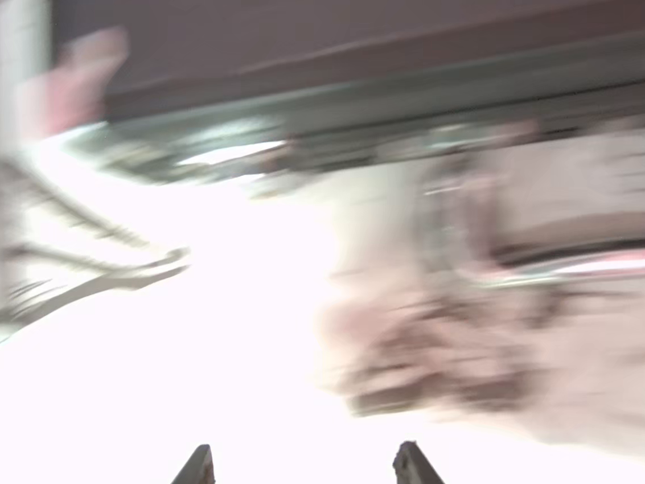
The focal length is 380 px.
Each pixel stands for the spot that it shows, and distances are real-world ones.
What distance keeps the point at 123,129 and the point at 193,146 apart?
1.7cm

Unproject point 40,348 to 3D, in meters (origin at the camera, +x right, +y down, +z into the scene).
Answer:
(-0.120, 0.042, 0.156)

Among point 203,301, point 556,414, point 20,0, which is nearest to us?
point 556,414

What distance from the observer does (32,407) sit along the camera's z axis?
0.15m

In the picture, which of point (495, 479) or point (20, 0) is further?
point (20, 0)

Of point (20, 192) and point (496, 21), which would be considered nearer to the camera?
point (496, 21)

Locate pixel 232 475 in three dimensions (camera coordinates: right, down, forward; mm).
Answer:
(-33, 80, 138)

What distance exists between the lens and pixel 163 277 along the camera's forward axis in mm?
148

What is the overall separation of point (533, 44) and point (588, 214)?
0.233ft

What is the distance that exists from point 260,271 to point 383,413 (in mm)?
63

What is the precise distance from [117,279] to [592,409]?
6.77 inches

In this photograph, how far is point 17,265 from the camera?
16.1 cm

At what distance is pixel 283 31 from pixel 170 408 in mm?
130

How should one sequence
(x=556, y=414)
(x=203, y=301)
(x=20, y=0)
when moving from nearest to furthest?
(x=556, y=414), (x=203, y=301), (x=20, y=0)

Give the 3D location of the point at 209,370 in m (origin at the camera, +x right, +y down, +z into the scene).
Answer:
(-0.043, 0.046, 0.142)

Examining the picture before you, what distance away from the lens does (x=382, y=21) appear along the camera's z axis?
0.08 metres

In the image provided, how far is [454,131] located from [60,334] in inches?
6.55

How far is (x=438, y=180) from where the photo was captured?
13.3cm

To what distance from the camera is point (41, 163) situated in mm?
163

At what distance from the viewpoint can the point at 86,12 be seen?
3.58 inches

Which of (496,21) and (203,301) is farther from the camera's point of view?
(203,301)

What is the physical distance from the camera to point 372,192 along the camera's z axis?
0.14 metres

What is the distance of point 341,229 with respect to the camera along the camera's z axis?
5.41 inches
